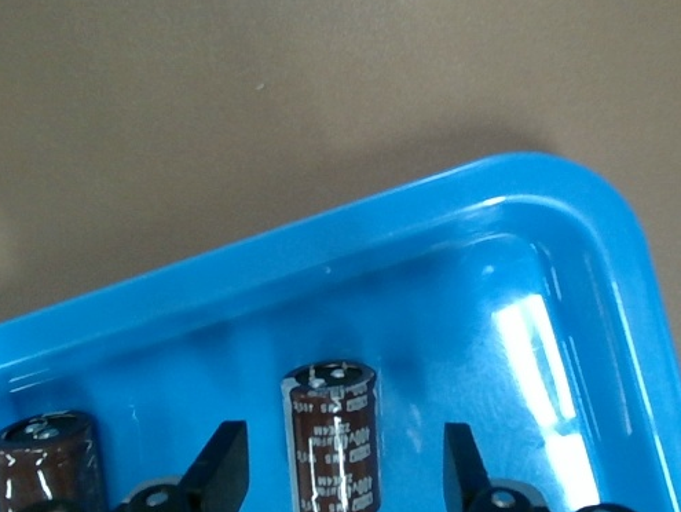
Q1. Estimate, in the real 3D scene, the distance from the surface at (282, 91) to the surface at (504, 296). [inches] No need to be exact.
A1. 4in

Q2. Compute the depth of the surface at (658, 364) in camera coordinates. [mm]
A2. 143mm

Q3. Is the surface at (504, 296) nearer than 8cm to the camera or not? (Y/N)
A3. N

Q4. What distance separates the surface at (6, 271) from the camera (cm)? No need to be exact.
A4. 20cm

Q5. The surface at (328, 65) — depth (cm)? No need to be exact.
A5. 17cm

